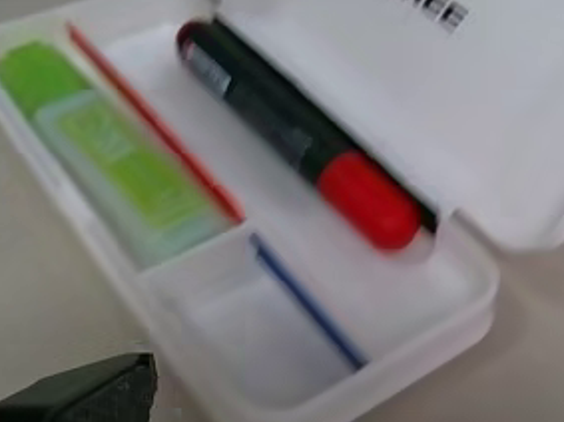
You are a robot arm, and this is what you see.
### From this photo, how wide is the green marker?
The true width of the green marker is 2.7 cm.

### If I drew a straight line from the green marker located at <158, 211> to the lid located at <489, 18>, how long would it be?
A string stretched from the green marker located at <158, 211> to the lid located at <489, 18> would measure 11.7 cm.

